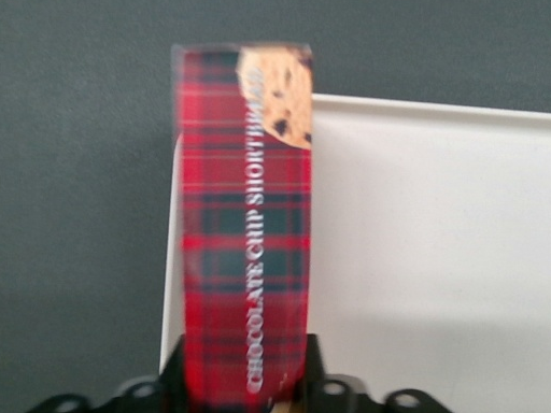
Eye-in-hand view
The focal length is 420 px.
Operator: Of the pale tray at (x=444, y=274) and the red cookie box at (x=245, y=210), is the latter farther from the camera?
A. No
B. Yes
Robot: A. No
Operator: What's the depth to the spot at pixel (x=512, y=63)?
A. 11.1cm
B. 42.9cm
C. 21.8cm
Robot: C. 21.8cm
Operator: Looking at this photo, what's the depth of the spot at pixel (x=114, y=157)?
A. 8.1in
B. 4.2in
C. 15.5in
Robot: A. 8.1in
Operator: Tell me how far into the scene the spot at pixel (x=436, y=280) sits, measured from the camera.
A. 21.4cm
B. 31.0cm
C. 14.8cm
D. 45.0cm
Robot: A. 21.4cm
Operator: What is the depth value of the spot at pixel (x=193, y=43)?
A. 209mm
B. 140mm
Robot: A. 209mm
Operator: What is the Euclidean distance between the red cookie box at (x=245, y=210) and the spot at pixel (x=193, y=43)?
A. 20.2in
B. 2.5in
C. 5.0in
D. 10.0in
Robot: C. 5.0in
